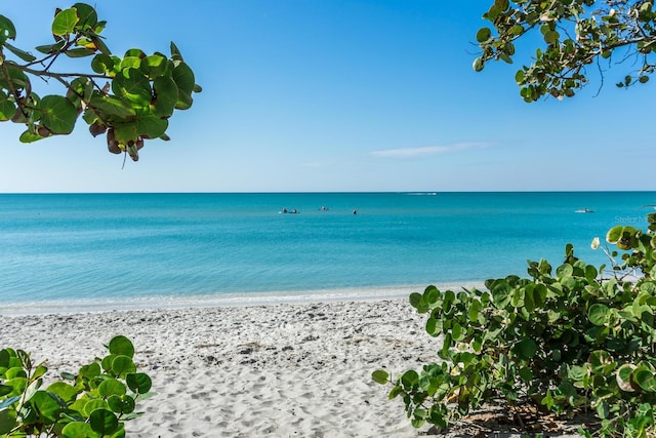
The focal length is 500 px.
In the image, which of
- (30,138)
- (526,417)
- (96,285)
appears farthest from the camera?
(96,285)

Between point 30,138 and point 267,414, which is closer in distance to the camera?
point 30,138

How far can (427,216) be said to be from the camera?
6316 centimetres

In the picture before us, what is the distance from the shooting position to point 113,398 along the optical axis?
37.3 inches

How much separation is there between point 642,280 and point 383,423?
2547mm

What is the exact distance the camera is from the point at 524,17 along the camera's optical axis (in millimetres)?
2895

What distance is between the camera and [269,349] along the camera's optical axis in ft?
26.2

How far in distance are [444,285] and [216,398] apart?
12.1 meters

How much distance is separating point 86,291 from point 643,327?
1565 centimetres

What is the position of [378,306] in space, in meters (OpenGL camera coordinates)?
(1.19, -2.04, -11.75)

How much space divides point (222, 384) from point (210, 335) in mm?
3310

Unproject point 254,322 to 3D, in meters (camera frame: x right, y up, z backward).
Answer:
(-1.50, -2.12, -10.28)

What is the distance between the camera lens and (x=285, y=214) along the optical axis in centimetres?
6706

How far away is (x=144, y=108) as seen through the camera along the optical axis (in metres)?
0.75

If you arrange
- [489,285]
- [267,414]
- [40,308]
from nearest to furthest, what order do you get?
1. [489,285]
2. [267,414]
3. [40,308]

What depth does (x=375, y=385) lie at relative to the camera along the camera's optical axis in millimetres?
5758

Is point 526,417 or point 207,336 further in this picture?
point 207,336

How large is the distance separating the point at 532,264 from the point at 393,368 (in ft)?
12.5

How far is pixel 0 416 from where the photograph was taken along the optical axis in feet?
2.50

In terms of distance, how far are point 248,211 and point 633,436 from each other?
249 feet

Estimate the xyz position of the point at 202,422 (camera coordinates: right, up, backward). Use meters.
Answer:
(-1.19, -1.93, -4.76)

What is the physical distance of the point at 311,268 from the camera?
67.4 feet

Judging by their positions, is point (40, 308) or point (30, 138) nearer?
point (30, 138)
